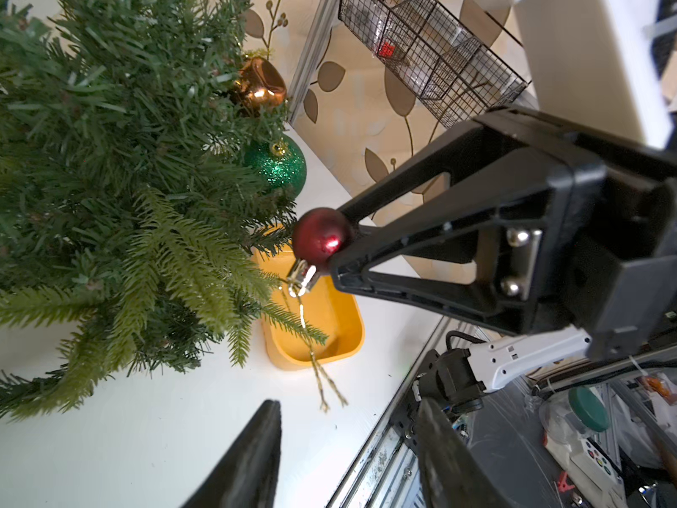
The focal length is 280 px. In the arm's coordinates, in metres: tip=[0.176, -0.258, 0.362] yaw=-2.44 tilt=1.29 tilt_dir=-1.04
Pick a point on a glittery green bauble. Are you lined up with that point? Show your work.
Glittery green bauble: pixel (276, 157)
Spot straight below the gripper: (192, 506)
Gap right in the picture ≈ -0.048 m (as if seen from straight overhead; perspective puts the point's pixel right of the landing spot)
Gap up in the picture ≈ 0.163 m
Picture right, in the arm's axes = (cos(yaw), sin(yaw)) = (cos(-2.44), sin(-2.44)) = (-0.764, -0.645)
Picture up, in the arm's axes = (-sin(yaw), cos(yaw)) = (0.645, -0.764)
Move = gap right × picture right + gap up × picture up = -0.048 × (-0.764, -0.645) + 0.163 × (0.645, -0.764) = (0.142, -0.094) m
Target = tip + move = (0.176, -0.258) + (0.142, -0.094) = (0.318, -0.352) m
Distance to move = √(0.142² + (-0.094)²) = 0.170 m
Lined up (within 0.02 m)? 0.170 ≥ 0.02, so no
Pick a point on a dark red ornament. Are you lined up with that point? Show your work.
Dark red ornament: pixel (324, 231)
Spot straight below the gripper: (192, 506)
Gap right in the picture ≈ -0.021 m (as if seen from straight overhead; perspective puts the point's pixel right of the landing spot)
Gap up in the picture ≈ 0.060 m
Picture right, in the arm's axes = (cos(yaw), sin(yaw)) = (cos(-2.44), sin(-2.44)) = (-0.764, -0.645)
Picture up, in the arm's axes = (-sin(yaw), cos(yaw)) = (0.645, -0.764)
Move = gap right × picture right + gap up × picture up = -0.021 × (-0.764, -0.645) + 0.060 × (0.645, -0.764) = (0.055, -0.032) m
Target = tip + move = (0.176, -0.258) + (0.055, -0.032) = (0.231, -0.290) m
Distance to move = √(0.055² + (-0.032)²) = 0.064 m
Lined up (within 0.02 m)? 0.064 ≥ 0.02, so no
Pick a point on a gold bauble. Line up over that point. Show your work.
Gold bauble: pixel (259, 83)
Spot straight below the gripper: (192, 506)
Gap right in the picture ≈ -0.073 m (as if seen from straight overhead; perspective puts the point's pixel right of the landing spot)
Gap up in the picture ≈ 0.171 m
Picture right, in the arm's axes = (cos(yaw), sin(yaw)) = (cos(-2.44), sin(-2.44)) = (-0.764, -0.645)
Picture up, in the arm's axes = (-sin(yaw), cos(yaw)) = (0.645, -0.764)
Move = gap right × picture right + gap up × picture up = -0.073 × (-0.764, -0.645) + 0.171 × (0.645, -0.764) = (0.166, -0.084) m
Target = tip + move = (0.176, -0.258) + (0.166, -0.084) = (0.342, -0.342) m
Distance to move = √(0.166² + (-0.084)²) = 0.186 m
Lined up to begin with (within 0.02 m)? 0.186 ≥ 0.02, so no
